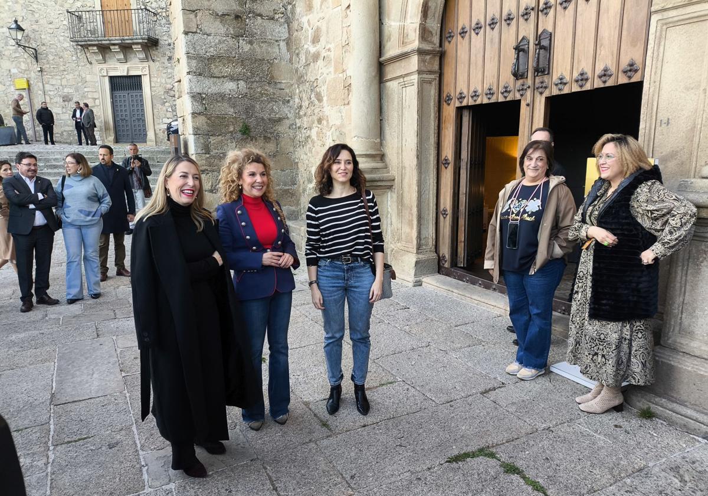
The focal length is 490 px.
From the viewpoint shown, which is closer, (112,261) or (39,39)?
(112,261)

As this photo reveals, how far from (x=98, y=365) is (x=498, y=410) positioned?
293cm

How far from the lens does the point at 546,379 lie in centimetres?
329

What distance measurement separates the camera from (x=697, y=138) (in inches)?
108

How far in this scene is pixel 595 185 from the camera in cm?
292

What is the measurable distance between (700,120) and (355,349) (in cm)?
235

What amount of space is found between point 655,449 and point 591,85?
2.72 m

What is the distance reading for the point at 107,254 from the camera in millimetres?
6660

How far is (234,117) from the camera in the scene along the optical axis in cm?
771

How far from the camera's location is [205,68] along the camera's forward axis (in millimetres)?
7383

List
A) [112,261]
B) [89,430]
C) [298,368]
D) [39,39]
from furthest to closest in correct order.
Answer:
[39,39] > [112,261] > [298,368] > [89,430]

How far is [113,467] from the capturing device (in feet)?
8.05

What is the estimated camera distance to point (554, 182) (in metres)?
3.14

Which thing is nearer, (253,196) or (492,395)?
(253,196)

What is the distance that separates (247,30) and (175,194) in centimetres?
623

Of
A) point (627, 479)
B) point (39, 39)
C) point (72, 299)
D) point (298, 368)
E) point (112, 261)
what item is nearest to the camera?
point (627, 479)

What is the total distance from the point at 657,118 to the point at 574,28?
1376 mm

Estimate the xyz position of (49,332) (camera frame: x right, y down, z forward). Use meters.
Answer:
(-2.82, 0.78, 4.52)

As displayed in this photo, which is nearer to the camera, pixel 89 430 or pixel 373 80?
pixel 89 430

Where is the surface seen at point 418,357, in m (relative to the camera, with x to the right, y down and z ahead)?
(0.49, 0.83, 3.71)

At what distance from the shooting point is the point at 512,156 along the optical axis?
7.98m

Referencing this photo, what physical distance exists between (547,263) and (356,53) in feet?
12.1

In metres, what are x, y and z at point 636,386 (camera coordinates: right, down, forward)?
(1.70, 0.83, 2.93)
